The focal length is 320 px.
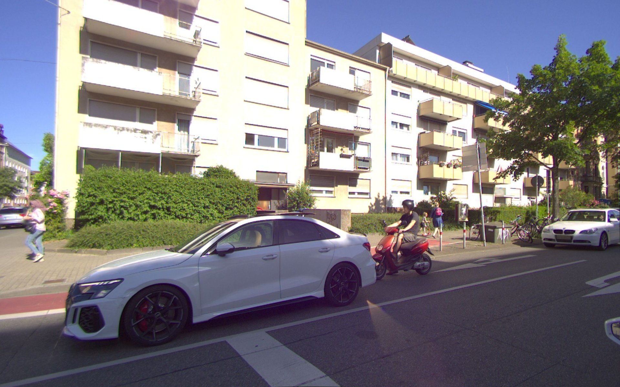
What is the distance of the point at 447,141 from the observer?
2822 centimetres

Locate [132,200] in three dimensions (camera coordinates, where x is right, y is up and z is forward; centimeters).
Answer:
(-695, -16, 1227)

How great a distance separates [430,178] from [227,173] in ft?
65.8

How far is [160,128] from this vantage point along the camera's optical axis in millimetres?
16900

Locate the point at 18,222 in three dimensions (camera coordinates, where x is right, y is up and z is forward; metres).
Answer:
(-19.74, -1.72, 21.37)

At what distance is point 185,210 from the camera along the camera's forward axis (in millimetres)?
13298

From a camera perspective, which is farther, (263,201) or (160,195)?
(263,201)

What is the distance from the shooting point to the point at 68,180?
583 inches

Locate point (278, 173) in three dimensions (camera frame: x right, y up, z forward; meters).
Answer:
(-2.21, 1.42, 20.75)

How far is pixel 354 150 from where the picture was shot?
24693 millimetres

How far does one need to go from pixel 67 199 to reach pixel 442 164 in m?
26.3

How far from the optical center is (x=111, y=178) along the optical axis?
12.3 metres

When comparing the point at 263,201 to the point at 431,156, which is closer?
the point at 263,201

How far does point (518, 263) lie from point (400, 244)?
144 inches

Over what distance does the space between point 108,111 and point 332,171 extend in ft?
46.0

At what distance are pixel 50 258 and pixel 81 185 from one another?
387 centimetres

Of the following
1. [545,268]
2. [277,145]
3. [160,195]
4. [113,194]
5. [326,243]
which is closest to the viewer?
[326,243]

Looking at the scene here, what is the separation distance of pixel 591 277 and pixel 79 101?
19.7m

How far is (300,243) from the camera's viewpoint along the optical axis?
4.63 m

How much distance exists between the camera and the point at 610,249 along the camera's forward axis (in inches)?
418

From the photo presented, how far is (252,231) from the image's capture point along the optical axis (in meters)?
4.68

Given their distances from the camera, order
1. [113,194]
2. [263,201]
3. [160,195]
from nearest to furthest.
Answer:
1. [113,194]
2. [160,195]
3. [263,201]

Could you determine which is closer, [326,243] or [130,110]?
[326,243]
